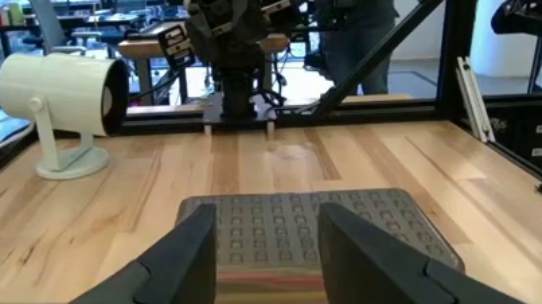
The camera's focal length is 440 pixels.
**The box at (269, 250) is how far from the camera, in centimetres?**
32 centimetres

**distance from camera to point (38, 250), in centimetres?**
42 centimetres

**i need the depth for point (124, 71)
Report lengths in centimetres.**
61 centimetres

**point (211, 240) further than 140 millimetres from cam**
Nope

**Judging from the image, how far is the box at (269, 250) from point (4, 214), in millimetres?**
359 millimetres

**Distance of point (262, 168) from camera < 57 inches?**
Yep

